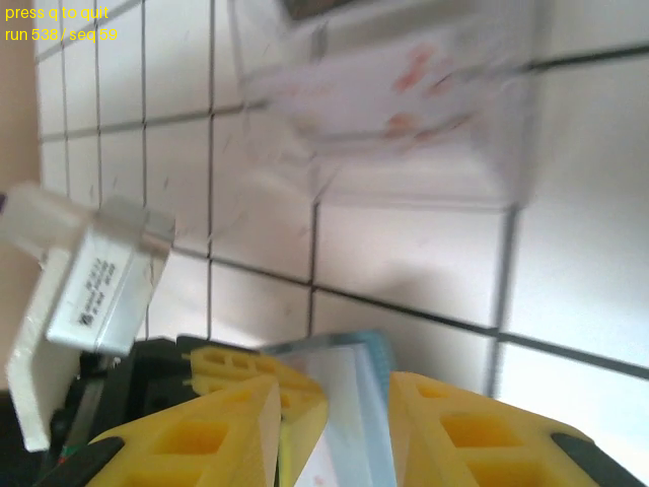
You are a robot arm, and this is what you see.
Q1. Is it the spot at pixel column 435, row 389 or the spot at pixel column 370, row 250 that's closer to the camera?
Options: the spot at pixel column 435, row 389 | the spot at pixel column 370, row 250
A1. the spot at pixel column 435, row 389

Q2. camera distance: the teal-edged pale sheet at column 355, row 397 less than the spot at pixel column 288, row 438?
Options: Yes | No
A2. No

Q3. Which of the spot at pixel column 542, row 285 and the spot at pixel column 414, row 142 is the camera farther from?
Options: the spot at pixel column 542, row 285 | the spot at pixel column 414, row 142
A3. the spot at pixel column 414, row 142

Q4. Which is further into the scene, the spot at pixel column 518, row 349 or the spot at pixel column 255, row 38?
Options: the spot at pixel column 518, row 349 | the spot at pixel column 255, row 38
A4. the spot at pixel column 255, row 38

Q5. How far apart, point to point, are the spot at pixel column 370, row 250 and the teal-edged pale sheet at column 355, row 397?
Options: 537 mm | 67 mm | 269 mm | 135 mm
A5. 67 mm

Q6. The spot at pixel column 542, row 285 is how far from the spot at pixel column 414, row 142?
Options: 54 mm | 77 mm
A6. 77 mm

